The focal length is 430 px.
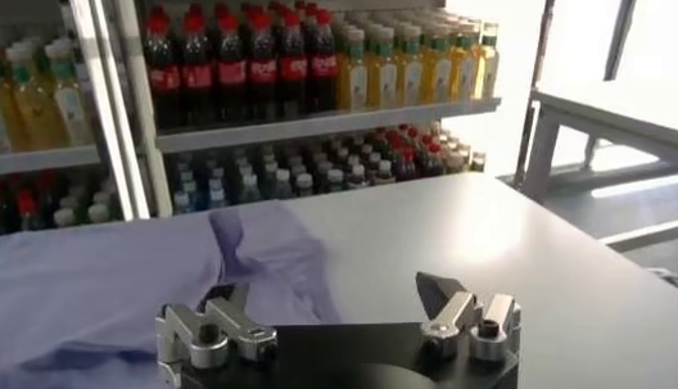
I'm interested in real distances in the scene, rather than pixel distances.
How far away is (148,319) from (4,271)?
163mm

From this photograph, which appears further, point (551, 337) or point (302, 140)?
point (302, 140)

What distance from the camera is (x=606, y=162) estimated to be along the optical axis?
7.484 ft

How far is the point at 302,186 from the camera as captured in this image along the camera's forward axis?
3.433ft

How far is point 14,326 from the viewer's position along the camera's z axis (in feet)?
1.00

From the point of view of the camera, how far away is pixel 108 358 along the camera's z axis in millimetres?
282

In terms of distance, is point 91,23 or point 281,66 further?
point 281,66

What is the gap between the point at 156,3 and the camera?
108.7 centimetres

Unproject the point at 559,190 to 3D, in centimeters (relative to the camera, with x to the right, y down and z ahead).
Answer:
(112.8, -2.0, 221.4)

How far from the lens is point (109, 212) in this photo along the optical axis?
3.101 ft

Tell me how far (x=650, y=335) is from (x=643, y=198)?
224.3cm

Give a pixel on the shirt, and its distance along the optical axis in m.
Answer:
[256, 256], 0.390 m

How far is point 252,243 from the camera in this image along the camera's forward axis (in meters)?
0.41

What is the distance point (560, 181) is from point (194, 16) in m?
1.99

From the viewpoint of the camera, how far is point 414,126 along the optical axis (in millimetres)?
1281

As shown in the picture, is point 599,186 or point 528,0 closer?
point 528,0

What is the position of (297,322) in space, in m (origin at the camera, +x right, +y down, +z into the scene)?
(-0.031, 0.095, 0.315)

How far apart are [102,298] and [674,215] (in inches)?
94.18
